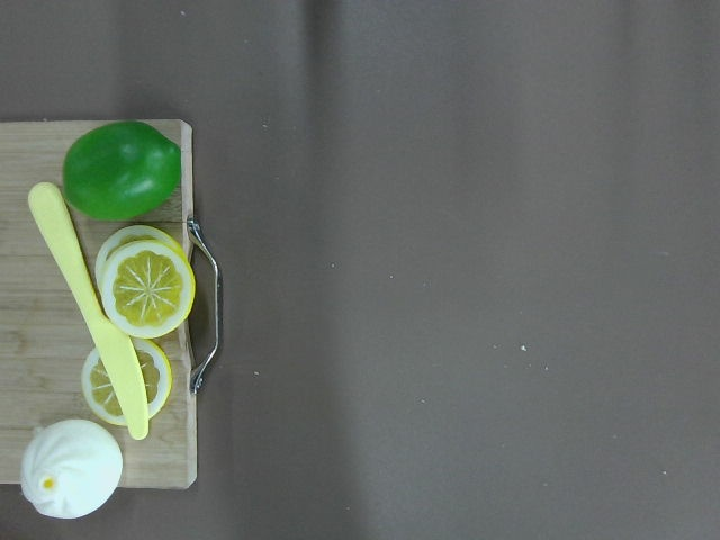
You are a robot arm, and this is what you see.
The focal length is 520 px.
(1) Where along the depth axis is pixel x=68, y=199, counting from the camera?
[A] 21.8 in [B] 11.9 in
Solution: B
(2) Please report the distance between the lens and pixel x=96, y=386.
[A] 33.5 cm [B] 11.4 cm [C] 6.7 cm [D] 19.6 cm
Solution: A
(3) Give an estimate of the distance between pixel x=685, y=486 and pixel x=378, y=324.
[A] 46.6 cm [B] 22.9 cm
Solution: B
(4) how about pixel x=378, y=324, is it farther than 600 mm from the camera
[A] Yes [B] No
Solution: B
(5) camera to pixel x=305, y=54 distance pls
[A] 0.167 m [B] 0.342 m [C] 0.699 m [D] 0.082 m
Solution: B
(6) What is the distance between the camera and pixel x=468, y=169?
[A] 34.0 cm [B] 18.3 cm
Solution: A
